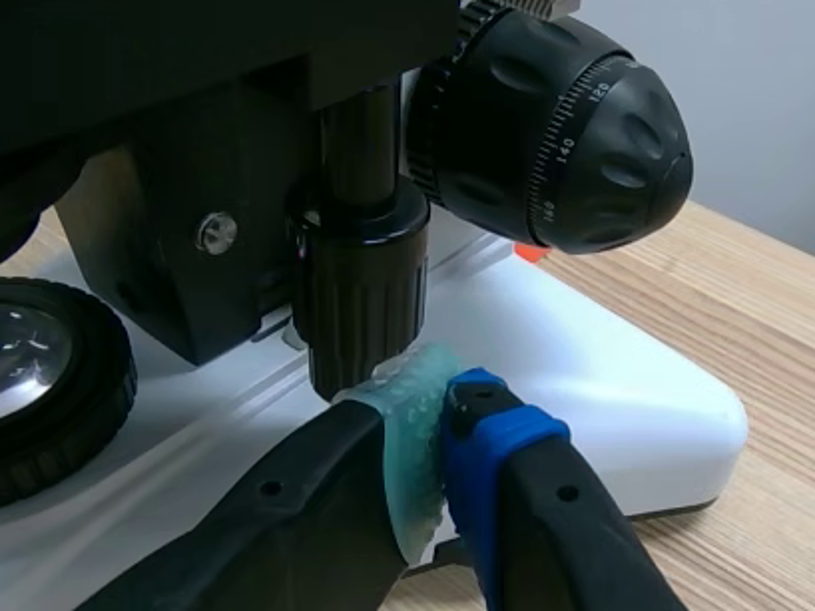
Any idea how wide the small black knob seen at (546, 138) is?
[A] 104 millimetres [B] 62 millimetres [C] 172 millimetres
B
